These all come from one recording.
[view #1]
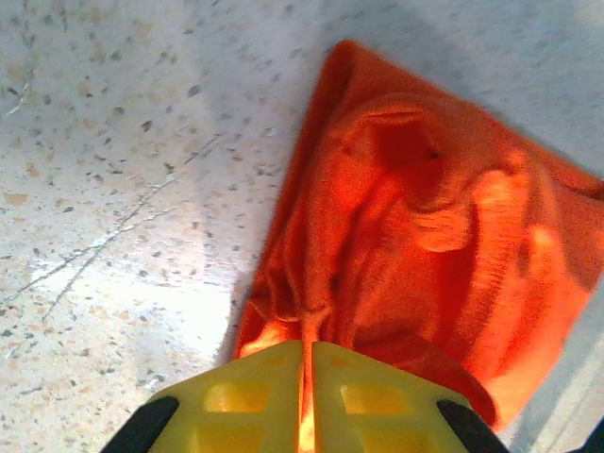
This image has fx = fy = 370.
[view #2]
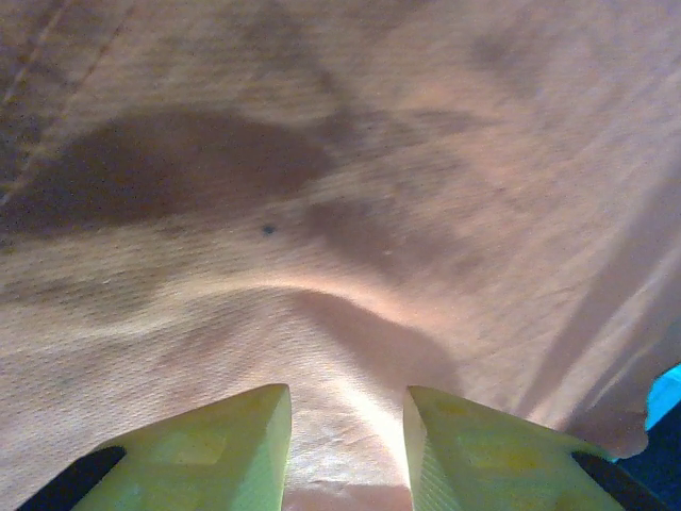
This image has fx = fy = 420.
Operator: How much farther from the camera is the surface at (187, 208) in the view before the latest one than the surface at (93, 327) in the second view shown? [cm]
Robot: 4.5
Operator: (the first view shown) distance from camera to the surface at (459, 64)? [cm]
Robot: 16.6
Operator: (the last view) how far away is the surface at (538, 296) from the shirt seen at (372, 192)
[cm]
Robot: 11.8
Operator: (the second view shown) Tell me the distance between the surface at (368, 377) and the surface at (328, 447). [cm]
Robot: 4.0
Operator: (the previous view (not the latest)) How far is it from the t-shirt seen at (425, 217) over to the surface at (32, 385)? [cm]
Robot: 14.8
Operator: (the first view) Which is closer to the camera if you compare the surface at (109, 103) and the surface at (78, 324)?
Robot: surface at (109, 103)
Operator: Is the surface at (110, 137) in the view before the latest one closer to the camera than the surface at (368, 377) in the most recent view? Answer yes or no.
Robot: Yes.
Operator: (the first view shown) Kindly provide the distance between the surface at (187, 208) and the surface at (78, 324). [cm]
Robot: 5.7
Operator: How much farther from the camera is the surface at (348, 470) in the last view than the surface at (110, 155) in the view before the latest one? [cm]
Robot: 7.4
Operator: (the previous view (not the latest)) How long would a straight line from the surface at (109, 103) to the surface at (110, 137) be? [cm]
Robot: 1.0
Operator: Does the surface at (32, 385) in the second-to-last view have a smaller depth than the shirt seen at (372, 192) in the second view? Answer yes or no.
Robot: No.
